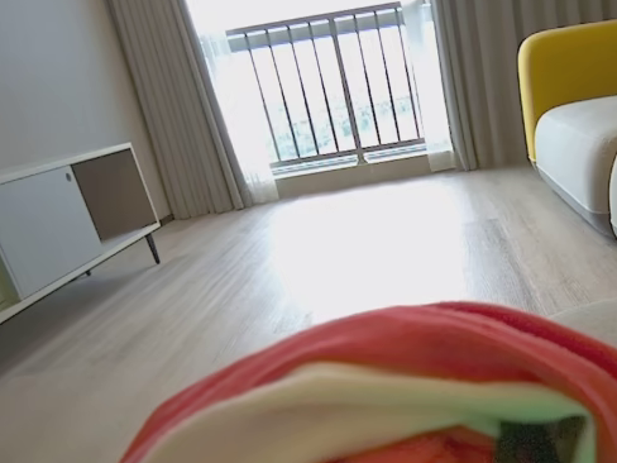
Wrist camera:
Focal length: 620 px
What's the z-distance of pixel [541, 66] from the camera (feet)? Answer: 8.5 feet
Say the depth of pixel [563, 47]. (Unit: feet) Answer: 8.4 feet
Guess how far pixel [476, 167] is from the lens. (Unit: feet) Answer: 11.2 feet
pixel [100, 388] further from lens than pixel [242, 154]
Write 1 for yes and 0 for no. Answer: 0
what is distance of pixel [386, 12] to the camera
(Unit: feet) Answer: 11.4 feet
